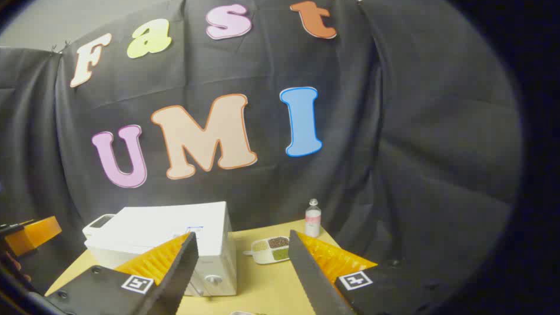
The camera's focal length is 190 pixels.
depth to the surface at x=283, y=46:
63.8 centimetres
Euclidean the surface at x=398, y=176–the surface at x=106, y=137:
131.0 centimetres
camera range to the surface at x=398, y=176:
74.8 centimetres
the surface at x=283, y=46 ↔ the surface at x=364, y=139 distance:
57.9 centimetres
the surface at x=321, y=155 vs the surface at x=215, y=255 depth delta:
45.8 centimetres
proximity winner the surface at x=106, y=137 vs the surface at x=364, y=139:
the surface at x=106, y=137
the surface at x=242, y=171 camera range:
71.3 centimetres
range the surface at x=321, y=155 to the surface at x=215, y=255:
60.1 centimetres
